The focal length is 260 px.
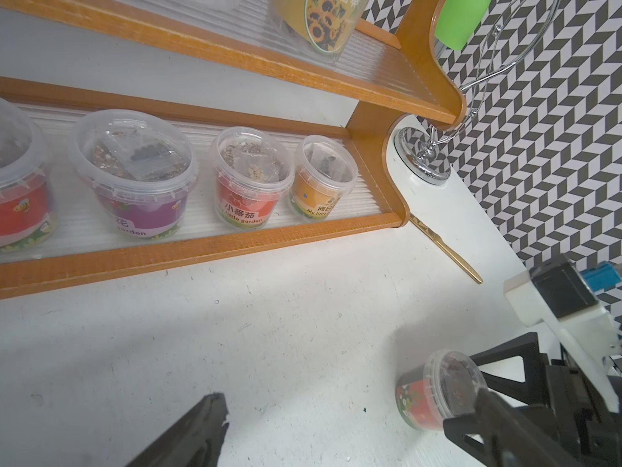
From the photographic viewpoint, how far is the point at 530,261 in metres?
0.572

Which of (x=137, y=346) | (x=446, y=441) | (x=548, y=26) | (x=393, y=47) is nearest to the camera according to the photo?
(x=137, y=346)

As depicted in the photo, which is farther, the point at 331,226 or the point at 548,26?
the point at 548,26

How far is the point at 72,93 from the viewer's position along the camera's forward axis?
28.4 centimetres

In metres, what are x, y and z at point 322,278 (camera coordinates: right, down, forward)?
(0.015, 0.051, 0.303)

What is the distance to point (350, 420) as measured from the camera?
0.229 m

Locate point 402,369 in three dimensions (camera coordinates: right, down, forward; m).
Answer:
(0.104, 0.144, 0.278)

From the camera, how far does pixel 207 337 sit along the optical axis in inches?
8.81

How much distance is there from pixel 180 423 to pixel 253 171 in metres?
0.189

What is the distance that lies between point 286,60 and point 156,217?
0.141 m

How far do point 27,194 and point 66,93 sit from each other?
0.164m

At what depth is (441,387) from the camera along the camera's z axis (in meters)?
0.210

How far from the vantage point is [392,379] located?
26.6 cm

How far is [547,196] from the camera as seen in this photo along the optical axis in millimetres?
533

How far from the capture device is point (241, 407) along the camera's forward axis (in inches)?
8.07

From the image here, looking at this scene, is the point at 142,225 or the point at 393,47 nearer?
the point at 142,225

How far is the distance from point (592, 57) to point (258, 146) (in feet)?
2.122
